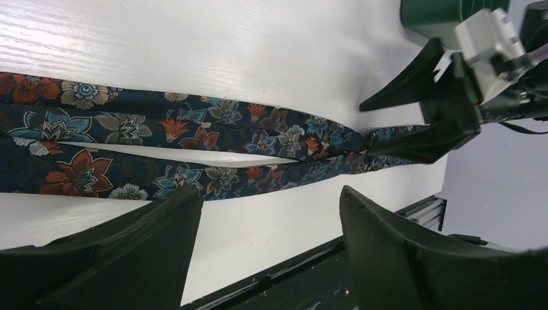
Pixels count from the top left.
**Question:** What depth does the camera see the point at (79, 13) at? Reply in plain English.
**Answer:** It's roughly 6.3 inches from the lens.

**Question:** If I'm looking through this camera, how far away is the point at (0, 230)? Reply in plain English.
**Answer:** 6.0 inches or so.

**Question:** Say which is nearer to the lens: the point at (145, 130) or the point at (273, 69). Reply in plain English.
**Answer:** Should be the point at (145, 130).

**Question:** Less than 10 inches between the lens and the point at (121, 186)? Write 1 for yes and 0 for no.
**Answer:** 1

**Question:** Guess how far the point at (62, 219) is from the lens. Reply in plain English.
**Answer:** The camera is 6.8 inches from the point at (62, 219).

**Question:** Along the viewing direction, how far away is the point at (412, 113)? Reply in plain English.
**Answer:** Its depth is about 20.5 inches.

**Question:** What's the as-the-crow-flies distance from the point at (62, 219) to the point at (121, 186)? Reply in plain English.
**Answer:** Somewhere around 1.5 inches.

